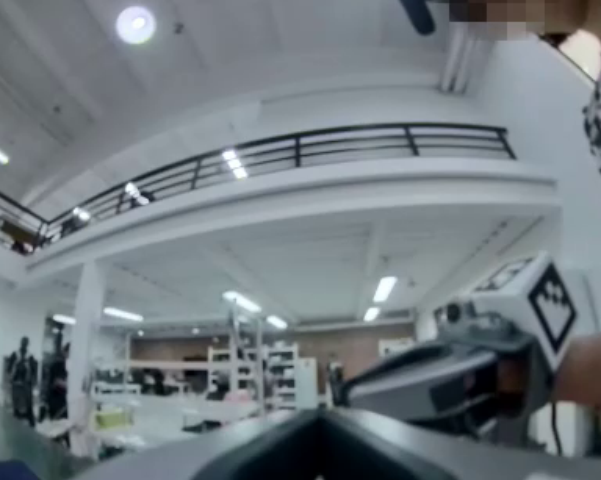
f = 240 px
> Is the camera more than 14 meters away from the point at (x=304, y=374)? (yes/no)
No
> Is the camera more than 3 meters away from the point at (x=381, y=324)? (yes/no)
Yes
> Is the camera more than 3 meters away from the point at (x=193, y=351)? (yes/no)
Yes
> Is the camera more than 7.9 meters away from the point at (x=269, y=254)? (yes/no)
No
> Is the camera more than 2 meters away from the point at (x=316, y=99)? (yes/no)
Yes
> Is the camera more than 1.1 meters away from the point at (x=279, y=168)? (yes/no)
Yes
> I want to know how far the point at (x=113, y=260) is from the camera. Round it.
2.5 meters
